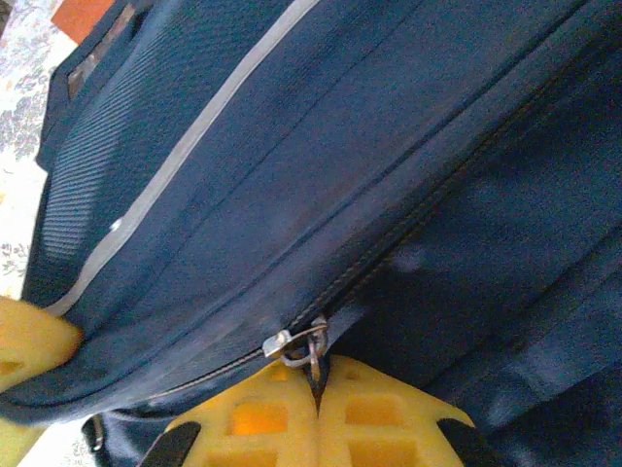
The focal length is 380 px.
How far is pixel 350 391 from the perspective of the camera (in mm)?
73

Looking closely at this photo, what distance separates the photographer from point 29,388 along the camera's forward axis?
0.347 ft

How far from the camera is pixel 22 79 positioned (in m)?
0.518

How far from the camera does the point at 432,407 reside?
0.067 metres

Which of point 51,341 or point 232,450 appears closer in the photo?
point 232,450

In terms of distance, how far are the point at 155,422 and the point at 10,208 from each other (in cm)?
44.7

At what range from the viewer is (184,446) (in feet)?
0.187

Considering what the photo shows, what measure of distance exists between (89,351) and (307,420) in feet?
0.285

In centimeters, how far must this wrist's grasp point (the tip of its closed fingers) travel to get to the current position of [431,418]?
3.6

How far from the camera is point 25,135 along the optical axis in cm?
46.9

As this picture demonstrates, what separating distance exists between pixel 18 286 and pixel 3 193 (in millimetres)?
144

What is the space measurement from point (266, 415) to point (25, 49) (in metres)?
0.692

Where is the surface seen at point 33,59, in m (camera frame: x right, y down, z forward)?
(-0.389, -0.241, 0.521)

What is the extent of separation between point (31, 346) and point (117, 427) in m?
0.041

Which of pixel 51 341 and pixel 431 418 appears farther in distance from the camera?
pixel 51 341

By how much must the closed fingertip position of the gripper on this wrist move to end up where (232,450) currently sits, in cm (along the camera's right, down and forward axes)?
(-1.4, -0.2, -3.5)

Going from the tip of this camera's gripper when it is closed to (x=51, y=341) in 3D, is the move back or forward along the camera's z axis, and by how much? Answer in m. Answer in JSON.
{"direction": "forward", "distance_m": 0.020}

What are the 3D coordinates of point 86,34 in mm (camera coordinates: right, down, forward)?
(-264, -230, 436)

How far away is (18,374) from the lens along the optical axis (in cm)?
10.5

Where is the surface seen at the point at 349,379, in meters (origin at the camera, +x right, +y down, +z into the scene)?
(0.007, 0.030, 0.078)

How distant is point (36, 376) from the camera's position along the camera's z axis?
0.109 m

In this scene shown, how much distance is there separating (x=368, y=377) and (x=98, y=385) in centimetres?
7.8

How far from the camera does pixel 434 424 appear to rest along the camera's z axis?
6.1 centimetres
